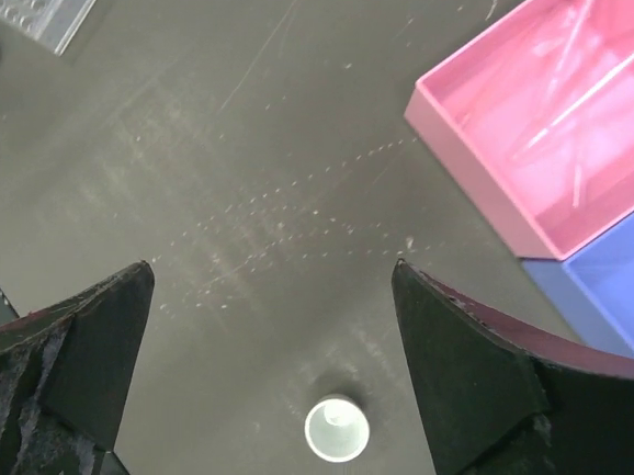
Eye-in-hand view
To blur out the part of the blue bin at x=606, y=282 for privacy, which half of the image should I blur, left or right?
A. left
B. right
B. right
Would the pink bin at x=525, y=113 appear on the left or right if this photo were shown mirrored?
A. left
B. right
A. left
